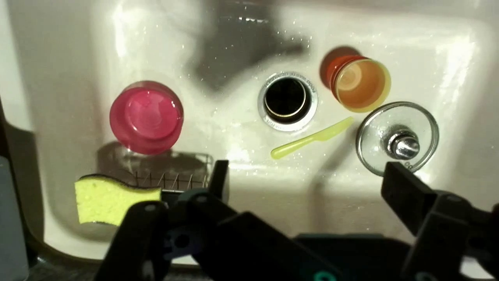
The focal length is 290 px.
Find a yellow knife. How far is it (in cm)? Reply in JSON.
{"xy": [312, 138], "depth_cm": 56.3}
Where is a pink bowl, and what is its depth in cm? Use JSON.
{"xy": [149, 116], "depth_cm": 52.9}
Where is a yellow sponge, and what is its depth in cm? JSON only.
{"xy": [111, 199], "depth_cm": 40.7}
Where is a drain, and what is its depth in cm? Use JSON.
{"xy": [287, 101], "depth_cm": 54.8}
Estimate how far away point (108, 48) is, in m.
0.473
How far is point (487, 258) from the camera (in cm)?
11.2
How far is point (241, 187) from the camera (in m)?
0.575
